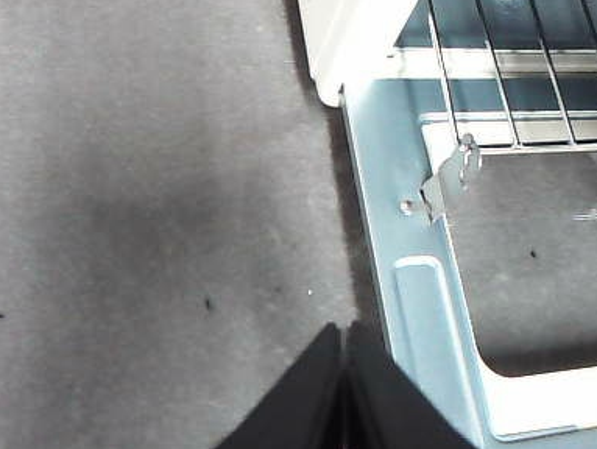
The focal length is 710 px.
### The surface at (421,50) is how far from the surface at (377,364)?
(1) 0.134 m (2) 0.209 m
(2) 0.209 m

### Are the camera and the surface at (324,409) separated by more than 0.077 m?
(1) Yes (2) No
(1) Yes

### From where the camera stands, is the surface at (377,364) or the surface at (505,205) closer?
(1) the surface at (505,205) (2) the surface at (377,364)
(2) the surface at (377,364)

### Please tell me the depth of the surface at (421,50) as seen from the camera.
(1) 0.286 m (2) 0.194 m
(1) 0.286 m

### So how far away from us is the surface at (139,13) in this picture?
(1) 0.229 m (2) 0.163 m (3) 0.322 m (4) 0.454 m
(3) 0.322 m

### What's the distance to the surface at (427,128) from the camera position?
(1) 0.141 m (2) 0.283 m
(2) 0.283 m

